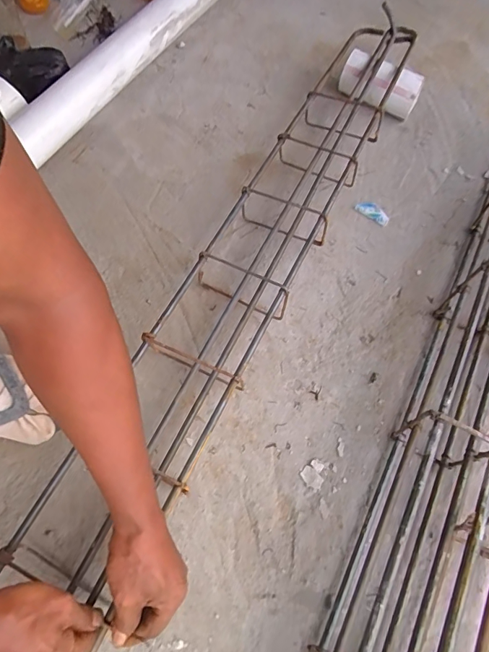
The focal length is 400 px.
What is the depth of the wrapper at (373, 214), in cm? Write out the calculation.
Endpoints: (356, 204), (387, 224)
Real span ≈ 6.4 cm
Span in pixels = √((387 - 356)² + (224 - 204)²) = 37 px
Distance from the camera = focal length · real span / span in pixels = 400 · 6.4 / 37 = 69.2 cm
